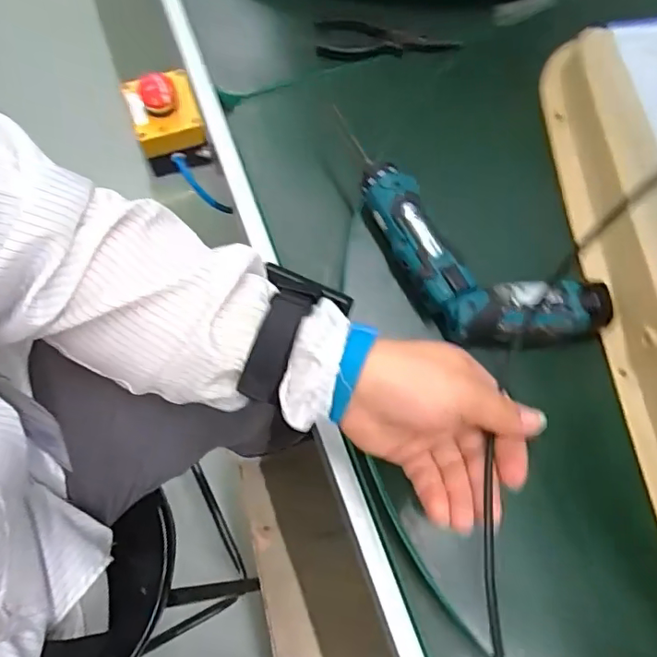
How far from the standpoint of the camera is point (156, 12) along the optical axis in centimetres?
145.6

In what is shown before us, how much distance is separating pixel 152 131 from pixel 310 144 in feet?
0.561

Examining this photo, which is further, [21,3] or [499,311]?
[21,3]

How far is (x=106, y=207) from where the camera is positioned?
0.337 metres

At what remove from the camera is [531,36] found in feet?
1.867

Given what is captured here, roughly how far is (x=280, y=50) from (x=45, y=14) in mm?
1247

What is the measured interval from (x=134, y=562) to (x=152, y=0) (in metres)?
1.429

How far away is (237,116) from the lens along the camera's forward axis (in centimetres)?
57.8

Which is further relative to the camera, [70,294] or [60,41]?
[60,41]

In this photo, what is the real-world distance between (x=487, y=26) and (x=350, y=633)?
2.513ft

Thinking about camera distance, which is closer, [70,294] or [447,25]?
[70,294]

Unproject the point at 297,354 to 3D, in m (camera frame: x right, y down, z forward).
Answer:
(-0.018, 0.016, 0.326)

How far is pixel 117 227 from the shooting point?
12.96 inches

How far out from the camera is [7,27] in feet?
4.873

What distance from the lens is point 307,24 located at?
1.902ft

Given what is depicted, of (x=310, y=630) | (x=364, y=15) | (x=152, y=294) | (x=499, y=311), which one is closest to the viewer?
(x=152, y=294)

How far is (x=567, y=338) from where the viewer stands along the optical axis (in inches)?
17.25

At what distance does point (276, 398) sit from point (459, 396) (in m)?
0.110

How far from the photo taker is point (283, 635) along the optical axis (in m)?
0.752

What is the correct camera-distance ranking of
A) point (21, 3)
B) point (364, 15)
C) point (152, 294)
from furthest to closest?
point (21, 3) > point (364, 15) > point (152, 294)

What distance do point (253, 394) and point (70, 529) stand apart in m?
0.193

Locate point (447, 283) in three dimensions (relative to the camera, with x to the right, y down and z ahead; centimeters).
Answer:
(9.2, -3.5, 42.4)

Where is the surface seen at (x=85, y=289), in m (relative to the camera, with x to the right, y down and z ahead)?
(-0.142, -0.023, 0.319)
